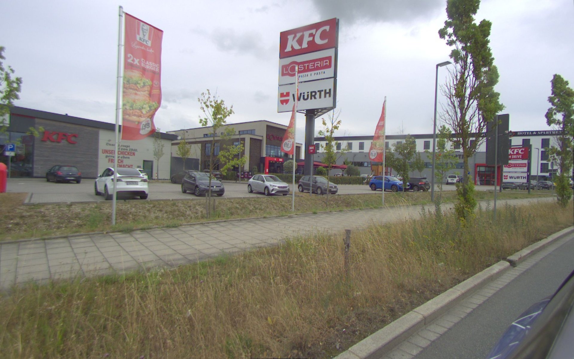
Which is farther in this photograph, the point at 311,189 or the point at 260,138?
the point at 260,138

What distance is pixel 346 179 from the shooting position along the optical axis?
42619 mm

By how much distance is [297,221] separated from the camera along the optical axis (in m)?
8.52

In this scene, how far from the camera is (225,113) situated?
13.0m

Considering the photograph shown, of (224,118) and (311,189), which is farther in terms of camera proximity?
(311,189)

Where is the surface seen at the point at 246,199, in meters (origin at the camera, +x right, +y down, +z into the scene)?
(-2.21, 1.36, 17.83)

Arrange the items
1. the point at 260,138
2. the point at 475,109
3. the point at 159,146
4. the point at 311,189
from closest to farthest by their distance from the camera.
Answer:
the point at 475,109 < the point at 311,189 < the point at 159,146 < the point at 260,138

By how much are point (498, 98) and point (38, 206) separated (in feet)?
53.4

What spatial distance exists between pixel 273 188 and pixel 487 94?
14.6 meters

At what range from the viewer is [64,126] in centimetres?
2970

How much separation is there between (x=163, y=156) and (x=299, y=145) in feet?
87.5

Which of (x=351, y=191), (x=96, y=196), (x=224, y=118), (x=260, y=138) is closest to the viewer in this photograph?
(x=224, y=118)

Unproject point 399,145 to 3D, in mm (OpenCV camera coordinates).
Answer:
(8300, -2117, 21145)

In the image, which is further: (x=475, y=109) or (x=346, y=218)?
(x=346, y=218)

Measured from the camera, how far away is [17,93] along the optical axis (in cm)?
873

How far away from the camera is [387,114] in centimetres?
1891

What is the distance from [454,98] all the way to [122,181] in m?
14.2

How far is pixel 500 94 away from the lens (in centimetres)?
750

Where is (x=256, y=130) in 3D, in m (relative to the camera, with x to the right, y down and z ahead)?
(-4.36, -7.24, 49.31)

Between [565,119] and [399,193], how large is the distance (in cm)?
1342

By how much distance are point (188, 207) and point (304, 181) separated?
12.2 m

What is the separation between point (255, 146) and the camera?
47.4 metres

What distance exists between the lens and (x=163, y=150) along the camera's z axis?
3827 cm
